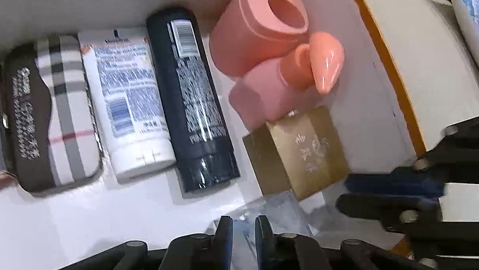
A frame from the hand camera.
If the pink plastic pump bottle at (271, 90) and the dark navy plastic tube at (192, 102) were packed into a tray keeping their left-to-right order from the photo, which end would the dark navy plastic tube at (192, 102) go in, right or left? -> left
Would the part of the plaid-covered oblong case at (49, 110) survive a crop that discards the right half of the image? -> yes
Is the gold cardboard cube at (298, 150) the wrong answer to 'which is more to the left in this image, the gold cardboard cube at (298, 150) or the dark navy plastic tube at (192, 102)?' -> yes
Which side of the frame, right or left, holds the white plastic tube at (128, 102)? -> left
If a sheet slid horizontally across the camera's lens and covered the gold cardboard cube at (298, 150) before the white plastic tube at (128, 102), which side did it come in from, right or left? -> right
If a banner gradually covered the image from the top down, which of the dark navy plastic tube at (192, 102) or the gold cardboard cube at (298, 150) would be hidden first? -> the dark navy plastic tube
